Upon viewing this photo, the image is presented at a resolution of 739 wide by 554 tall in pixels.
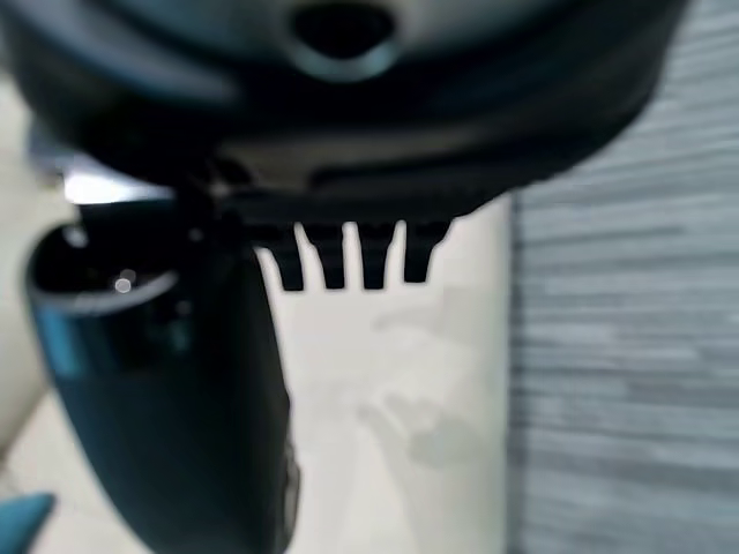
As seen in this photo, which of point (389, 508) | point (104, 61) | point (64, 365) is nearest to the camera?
point (104, 61)

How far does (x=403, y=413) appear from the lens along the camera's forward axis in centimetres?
28.9

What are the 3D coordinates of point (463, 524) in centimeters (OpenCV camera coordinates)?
(7.6, 18.8, 27.7)

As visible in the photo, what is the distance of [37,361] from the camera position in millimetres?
506

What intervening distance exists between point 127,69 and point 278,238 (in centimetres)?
5.4

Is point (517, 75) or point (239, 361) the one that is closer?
point (517, 75)

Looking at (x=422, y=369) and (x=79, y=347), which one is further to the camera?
(x=422, y=369)

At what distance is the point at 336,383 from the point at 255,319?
253 mm

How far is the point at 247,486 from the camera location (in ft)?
0.29

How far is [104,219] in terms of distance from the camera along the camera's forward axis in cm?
6.0

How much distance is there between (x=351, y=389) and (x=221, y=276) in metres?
0.26

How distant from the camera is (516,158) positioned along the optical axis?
60 mm

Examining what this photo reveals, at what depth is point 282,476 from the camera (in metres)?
0.10

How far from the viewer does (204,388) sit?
0.07m

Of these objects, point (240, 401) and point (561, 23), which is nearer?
point (561, 23)

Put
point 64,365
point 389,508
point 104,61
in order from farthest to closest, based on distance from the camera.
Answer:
point 389,508, point 64,365, point 104,61

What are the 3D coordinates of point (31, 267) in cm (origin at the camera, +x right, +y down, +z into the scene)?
(-6.2, -0.4, 6.4)

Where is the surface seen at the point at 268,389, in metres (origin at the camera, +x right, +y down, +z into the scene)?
(-0.026, 0.026, 0.091)

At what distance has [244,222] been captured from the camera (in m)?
0.08

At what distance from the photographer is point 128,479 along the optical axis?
0.08 m

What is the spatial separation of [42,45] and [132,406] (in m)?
0.06

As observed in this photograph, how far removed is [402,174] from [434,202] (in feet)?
0.04

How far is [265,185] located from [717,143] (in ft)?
3.54
